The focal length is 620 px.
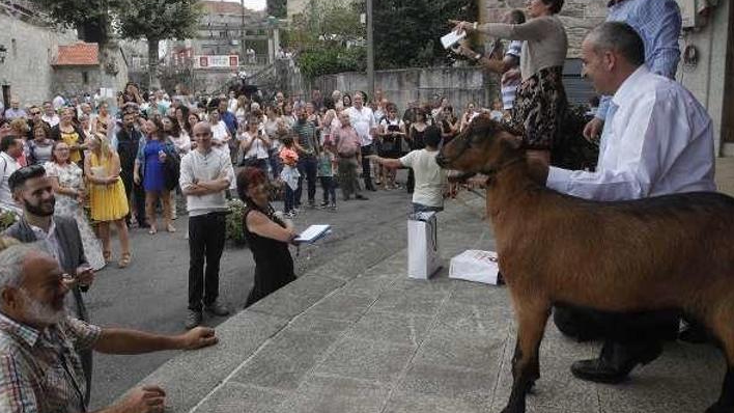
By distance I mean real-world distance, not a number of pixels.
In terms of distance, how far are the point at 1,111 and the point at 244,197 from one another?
17353mm

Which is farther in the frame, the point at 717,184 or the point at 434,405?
the point at 717,184

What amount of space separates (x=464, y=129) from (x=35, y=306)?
78.4 inches

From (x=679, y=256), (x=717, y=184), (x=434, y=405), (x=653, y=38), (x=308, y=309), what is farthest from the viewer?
(x=717, y=184)

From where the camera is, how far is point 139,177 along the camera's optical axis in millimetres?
10799

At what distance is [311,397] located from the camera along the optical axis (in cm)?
329

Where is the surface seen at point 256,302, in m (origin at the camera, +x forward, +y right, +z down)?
(4.96, -0.89, 0.77)

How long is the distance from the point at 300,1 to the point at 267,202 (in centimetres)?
6361

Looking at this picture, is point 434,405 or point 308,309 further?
point 308,309

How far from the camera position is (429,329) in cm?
414

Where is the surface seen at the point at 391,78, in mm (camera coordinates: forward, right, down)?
(21693, 847, -4486)

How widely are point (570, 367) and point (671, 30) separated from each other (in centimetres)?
206

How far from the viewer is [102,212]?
8.80m

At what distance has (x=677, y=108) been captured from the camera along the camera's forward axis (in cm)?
274

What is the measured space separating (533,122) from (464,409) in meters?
2.30

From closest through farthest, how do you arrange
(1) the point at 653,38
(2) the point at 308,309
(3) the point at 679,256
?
(3) the point at 679,256 < (1) the point at 653,38 < (2) the point at 308,309

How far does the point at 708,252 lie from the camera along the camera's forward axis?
2.41 m

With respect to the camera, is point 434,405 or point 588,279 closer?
point 588,279

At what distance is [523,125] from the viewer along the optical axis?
4.65 meters

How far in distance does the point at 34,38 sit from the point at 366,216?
28.8 m

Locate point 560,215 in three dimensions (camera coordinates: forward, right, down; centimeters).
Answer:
(263, 81, 4)

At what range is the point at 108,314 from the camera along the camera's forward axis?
262 inches

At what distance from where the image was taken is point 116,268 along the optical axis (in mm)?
8544
